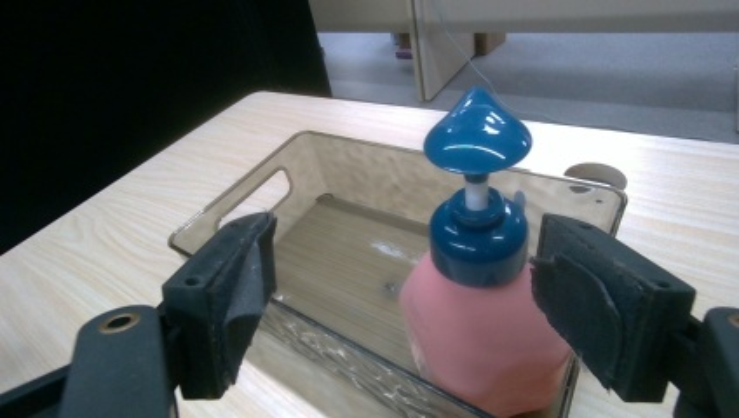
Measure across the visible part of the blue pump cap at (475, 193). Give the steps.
Physical size ≈ 7.1 cm
Endpoints: (472, 284), (479, 89)
Size in the image = √((479 - 472)² + (284 - 89)²) = 195 px
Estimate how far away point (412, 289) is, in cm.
17.5
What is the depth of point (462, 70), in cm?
214.4
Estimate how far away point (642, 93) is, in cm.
169.2
